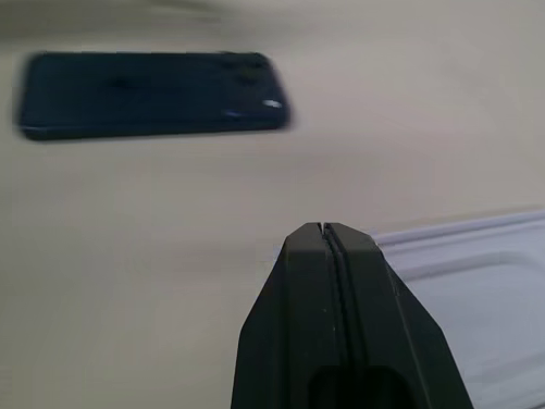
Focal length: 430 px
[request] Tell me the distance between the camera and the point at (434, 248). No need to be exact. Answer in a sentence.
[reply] It's roughly 208 mm from the lens.
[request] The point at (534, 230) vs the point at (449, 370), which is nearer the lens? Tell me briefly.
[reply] The point at (449, 370), by the look of it.
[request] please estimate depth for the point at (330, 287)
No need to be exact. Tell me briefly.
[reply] 69 mm, roughly.
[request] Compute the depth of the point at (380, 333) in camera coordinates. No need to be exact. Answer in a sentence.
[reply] I'd estimate 60 mm.
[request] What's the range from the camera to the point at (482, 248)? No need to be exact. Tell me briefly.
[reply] Looks like 211 mm.
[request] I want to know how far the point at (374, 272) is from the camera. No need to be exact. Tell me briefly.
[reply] Around 71 mm.
